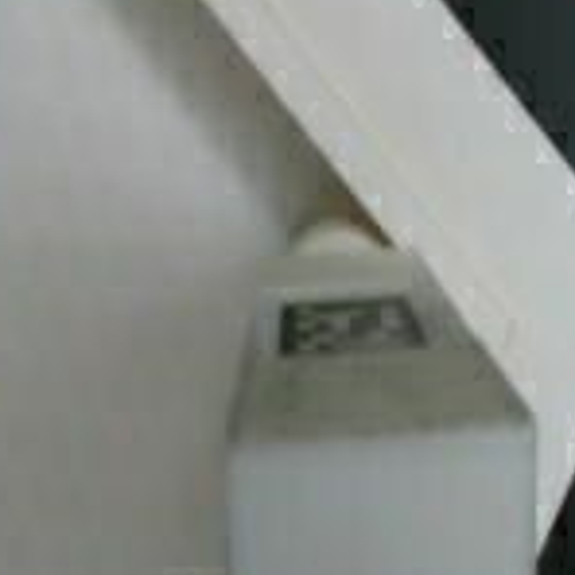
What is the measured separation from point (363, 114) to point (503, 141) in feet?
0.090

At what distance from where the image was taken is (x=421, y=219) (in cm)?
12.1

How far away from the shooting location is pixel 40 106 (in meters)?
0.151

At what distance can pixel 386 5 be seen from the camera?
0.386 ft

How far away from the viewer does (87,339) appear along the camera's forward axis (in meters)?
0.155

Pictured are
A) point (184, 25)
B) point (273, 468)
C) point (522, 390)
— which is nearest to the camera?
point (273, 468)

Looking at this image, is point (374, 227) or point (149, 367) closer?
point (374, 227)

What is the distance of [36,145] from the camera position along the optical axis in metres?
0.152

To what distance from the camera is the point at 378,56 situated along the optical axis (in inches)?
4.68

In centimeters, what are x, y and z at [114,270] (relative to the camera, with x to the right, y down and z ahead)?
(-4.2, -0.2, 15.3)

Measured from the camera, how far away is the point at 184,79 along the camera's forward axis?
14.8 cm

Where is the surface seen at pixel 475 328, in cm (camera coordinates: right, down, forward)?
(3.8, 0.5, 12.2)

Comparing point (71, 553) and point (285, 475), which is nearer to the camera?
point (285, 475)

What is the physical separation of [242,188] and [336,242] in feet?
0.094

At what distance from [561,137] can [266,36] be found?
0.074m

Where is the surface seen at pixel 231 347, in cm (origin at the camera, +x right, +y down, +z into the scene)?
(-1.4, 0.8, 15.2)

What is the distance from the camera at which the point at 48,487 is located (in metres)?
0.159

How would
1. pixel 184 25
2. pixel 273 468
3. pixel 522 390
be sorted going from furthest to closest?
pixel 184 25, pixel 522 390, pixel 273 468

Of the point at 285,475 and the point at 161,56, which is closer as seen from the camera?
the point at 285,475

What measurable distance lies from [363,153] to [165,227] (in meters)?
0.054

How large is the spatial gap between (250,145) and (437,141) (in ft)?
0.157

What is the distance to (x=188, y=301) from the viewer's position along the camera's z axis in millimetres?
152
